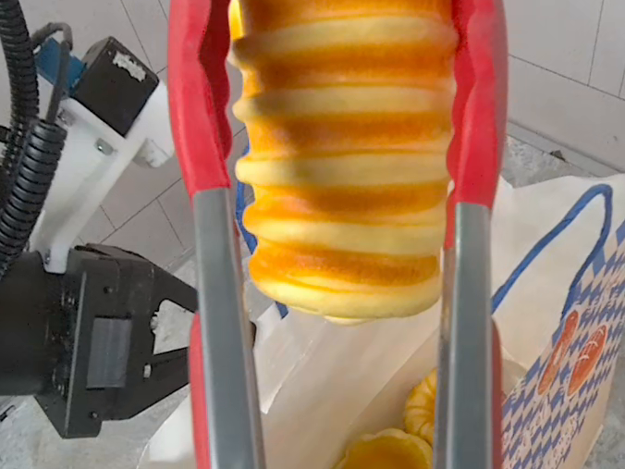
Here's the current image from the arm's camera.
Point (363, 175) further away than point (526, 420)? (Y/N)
N
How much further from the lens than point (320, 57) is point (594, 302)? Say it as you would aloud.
two hundred eight millimetres
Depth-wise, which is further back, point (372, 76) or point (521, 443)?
point (521, 443)
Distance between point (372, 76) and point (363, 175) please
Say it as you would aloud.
seventeen millimetres
